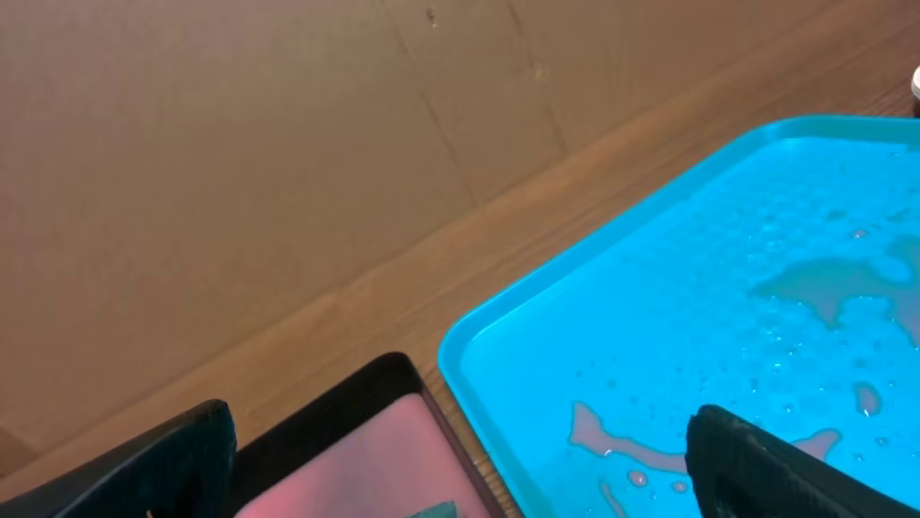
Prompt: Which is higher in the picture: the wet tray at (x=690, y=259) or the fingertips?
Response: the wet tray at (x=690, y=259)

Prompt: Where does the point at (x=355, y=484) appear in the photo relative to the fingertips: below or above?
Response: below

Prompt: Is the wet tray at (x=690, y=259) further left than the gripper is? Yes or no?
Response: no

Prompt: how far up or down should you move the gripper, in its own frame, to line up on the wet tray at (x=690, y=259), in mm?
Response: down by 86

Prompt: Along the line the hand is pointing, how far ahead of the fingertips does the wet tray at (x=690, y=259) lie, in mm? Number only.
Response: 255

